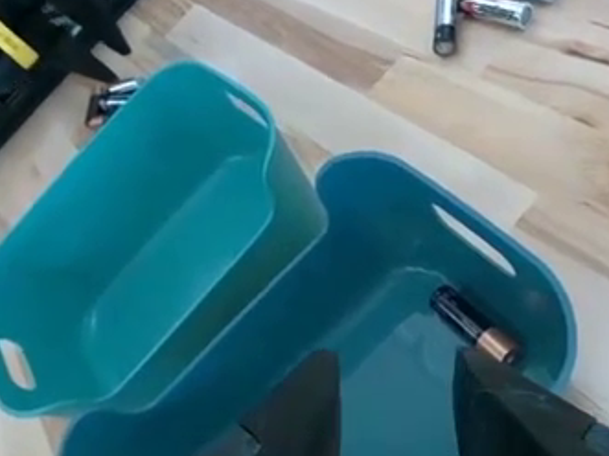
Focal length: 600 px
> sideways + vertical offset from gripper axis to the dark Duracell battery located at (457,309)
Move the gripper 1.8 in right and 2.2 in down.
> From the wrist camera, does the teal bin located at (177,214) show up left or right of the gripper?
Left, judging by the image.
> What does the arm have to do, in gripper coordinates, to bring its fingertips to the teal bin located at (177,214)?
Measured from the fingertips in the tool frame, the teal bin located at (177,214) lies 4.7 in left, 2.0 in down and 12.3 in forward.
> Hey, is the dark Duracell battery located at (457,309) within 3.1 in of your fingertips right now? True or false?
False.
